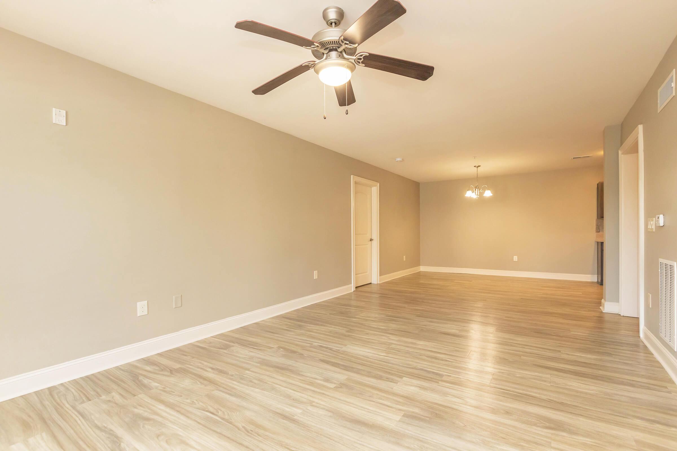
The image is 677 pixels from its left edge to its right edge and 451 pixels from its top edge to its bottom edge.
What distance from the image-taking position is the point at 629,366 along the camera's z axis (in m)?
2.60

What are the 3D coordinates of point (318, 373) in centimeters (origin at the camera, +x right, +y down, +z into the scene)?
(-15, 113, 255)

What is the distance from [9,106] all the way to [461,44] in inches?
123

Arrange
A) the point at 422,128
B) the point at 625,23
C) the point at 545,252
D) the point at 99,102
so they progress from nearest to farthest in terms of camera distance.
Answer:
the point at 625,23 → the point at 99,102 → the point at 422,128 → the point at 545,252

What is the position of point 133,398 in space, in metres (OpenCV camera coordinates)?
(-1.33, 1.13, 2.17)

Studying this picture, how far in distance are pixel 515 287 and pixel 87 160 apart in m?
6.63

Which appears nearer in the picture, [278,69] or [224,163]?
[278,69]

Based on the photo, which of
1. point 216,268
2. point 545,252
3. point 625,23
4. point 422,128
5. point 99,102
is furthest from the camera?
point 545,252

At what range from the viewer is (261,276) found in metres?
4.11

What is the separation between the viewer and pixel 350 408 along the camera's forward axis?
2037 mm

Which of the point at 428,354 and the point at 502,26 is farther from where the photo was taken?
the point at 428,354

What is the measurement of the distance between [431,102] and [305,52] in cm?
151

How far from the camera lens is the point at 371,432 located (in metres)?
1.79

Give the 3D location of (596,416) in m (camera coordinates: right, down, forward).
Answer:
(1.47, 1.09, 1.90)

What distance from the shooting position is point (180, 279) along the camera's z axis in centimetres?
323

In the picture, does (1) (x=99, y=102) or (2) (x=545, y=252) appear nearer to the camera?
(1) (x=99, y=102)

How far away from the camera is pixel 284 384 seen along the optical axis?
2.37m

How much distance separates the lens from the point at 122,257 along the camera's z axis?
2799mm

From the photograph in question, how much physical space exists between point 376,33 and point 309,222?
9.89 feet

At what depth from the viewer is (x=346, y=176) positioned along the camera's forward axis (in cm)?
577

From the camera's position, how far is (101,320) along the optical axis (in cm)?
266

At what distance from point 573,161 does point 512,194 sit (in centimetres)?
156

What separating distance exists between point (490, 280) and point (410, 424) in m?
6.11
